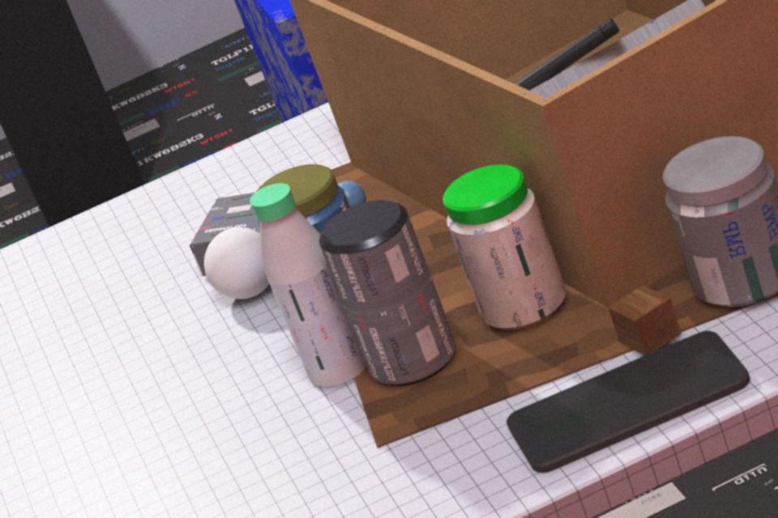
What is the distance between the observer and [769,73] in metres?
1.741

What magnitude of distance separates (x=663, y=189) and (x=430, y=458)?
0.857 feet

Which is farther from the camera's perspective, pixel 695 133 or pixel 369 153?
pixel 369 153

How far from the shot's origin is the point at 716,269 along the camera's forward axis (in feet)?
5.462

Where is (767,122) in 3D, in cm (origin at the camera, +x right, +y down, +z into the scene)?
(27.4, -9.9, 175.3)

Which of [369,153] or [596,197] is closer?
[596,197]

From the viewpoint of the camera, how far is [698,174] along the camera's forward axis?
165.4 centimetres

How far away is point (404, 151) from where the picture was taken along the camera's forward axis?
193.7cm

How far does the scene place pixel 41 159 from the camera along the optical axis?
418.1cm

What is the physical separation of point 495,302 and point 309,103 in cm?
203.8

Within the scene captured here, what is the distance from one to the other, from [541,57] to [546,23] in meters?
0.030

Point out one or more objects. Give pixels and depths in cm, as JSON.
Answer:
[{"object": "jar", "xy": [725, 219], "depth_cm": 164.1}, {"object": "phone", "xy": [626, 401], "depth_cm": 161.7}]

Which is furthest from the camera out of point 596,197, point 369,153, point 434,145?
point 369,153

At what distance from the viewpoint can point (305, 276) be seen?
172.3 centimetres

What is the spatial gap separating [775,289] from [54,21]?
259.4 cm

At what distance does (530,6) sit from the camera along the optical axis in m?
2.097

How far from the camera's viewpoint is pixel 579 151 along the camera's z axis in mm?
1681

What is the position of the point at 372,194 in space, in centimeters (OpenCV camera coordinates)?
(-1.4, -5.3, 200.7)
